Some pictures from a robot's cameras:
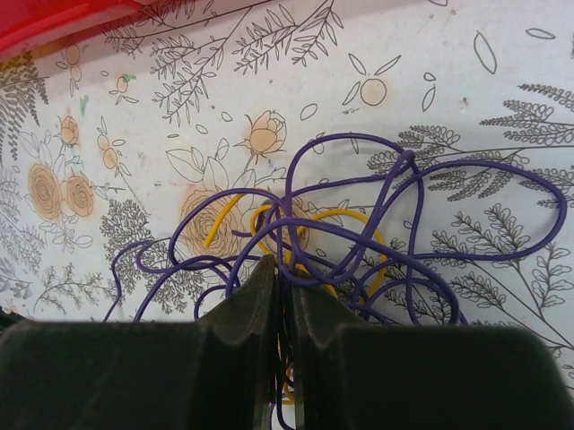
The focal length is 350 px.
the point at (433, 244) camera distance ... 4.9 inches.
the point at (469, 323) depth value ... 4.9 inches.
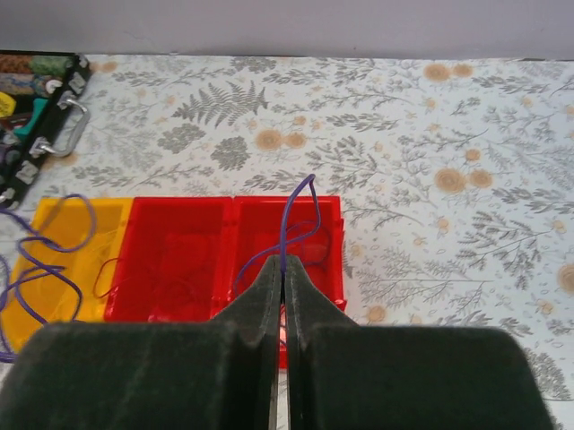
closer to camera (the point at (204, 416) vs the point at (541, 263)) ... The point at (204, 416).
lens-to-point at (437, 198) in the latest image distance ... 18.2 inches.
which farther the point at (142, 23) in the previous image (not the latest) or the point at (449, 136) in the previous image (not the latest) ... The point at (142, 23) in the previous image (not the latest).
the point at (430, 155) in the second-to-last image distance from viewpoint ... 4.6 inches.
